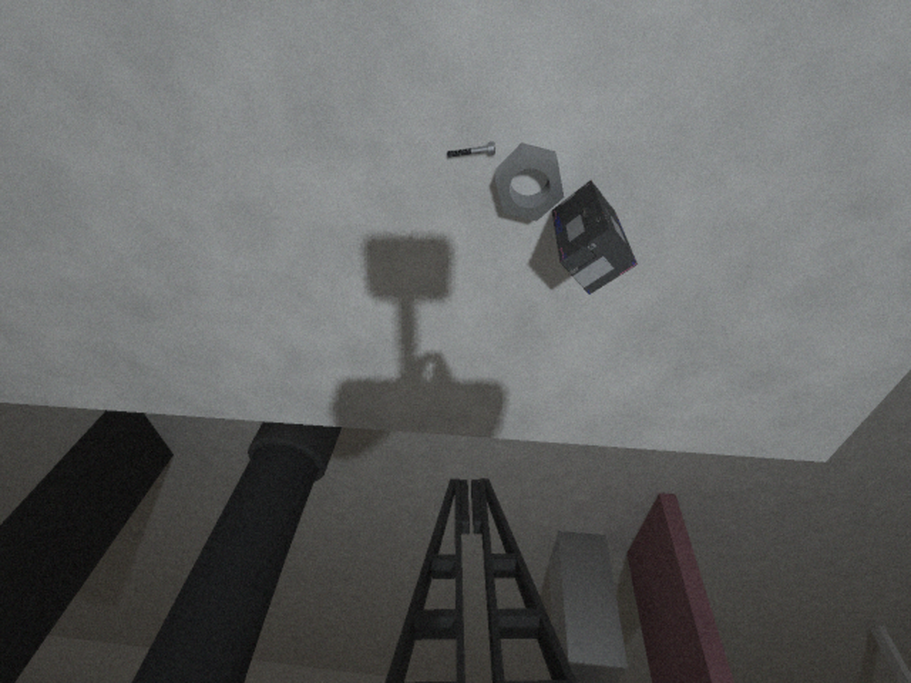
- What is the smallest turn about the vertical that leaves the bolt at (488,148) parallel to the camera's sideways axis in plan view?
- approximately 9 degrees
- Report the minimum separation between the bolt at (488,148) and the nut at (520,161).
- approximately 0.8 cm
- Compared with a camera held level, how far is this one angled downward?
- approximately 49 degrees
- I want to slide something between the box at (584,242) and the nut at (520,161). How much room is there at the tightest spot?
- approximately 0.8 cm
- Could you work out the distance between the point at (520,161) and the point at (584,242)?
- approximately 6.6 cm
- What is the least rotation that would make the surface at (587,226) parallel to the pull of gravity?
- approximately 0 degrees
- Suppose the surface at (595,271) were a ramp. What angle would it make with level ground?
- approximately 0 degrees
